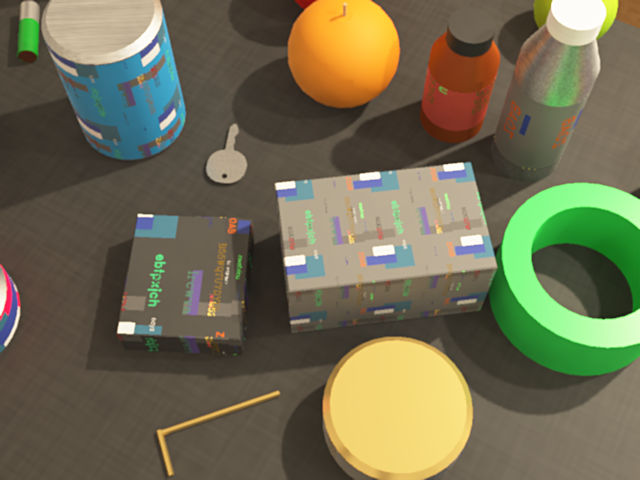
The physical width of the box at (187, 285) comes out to 76 millimeters.
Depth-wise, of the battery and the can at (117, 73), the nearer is the can.
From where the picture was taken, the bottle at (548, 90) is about 505 millimeters away.
